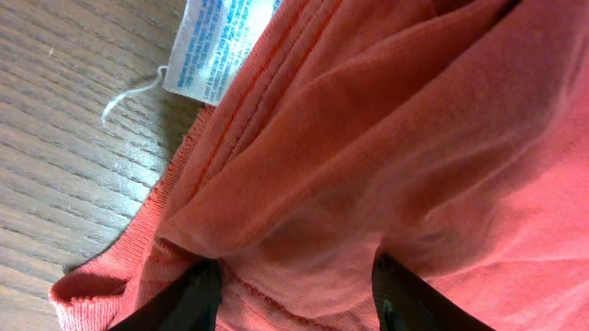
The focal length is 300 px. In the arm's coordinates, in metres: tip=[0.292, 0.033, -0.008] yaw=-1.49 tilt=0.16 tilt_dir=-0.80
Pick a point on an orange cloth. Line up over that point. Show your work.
Orange cloth: at (391, 137)
Going straight down, the gripper lands at: (293, 271)
Gap right in the image: about 0.022 m
Gap up in the image: about 0.046 m
Image right, in the arm's axes = (cos(yaw), sin(yaw)) = (cos(-1.49), sin(-1.49)) = (0.081, -0.997)
Image up, in the arm's axes = (-sin(yaw), cos(yaw)) = (0.997, 0.081)
Move = gap right * image right + gap up * image up = 0.022 * (0.081, -0.997) + 0.046 * (0.997, 0.081) = (0.048, -0.018) m
New position = tip + move = (0.292, 0.033) + (0.048, -0.018) = (0.340, 0.015) m
Distance to move = sqrt(0.048^2 + (-0.018)^2) = 0.051 m
Lined up before moving (within 0.02 m)? 0.051 >= 0.02, so no
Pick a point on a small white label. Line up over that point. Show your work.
Small white label: at (224, 24)
Going straight down, the gripper lands at: (293, 271)
Gap right in the image: about -0.017 m
Gap up in the image: about 0.072 m
Image right, in the arm's axes = (cos(yaw), sin(yaw)) = (cos(-1.49), sin(-1.49)) = (0.081, -0.997)
Image up, in the arm's axes = (-sin(yaw), cos(yaw)) = (0.997, 0.081)
Move = gap right * image right + gap up * image up = -0.017 * (0.081, -0.997) + 0.072 * (0.997, 0.081) = (0.070, 0.023) m
New position = tip + move = (0.292, 0.033) + (0.070, 0.023) = (0.362, 0.056) m
Distance to move = sqrt(0.070^2 + 0.023^2) = 0.074 m
Lined up before moving (within 0.02 m)? 0.074 >= 0.02, so no
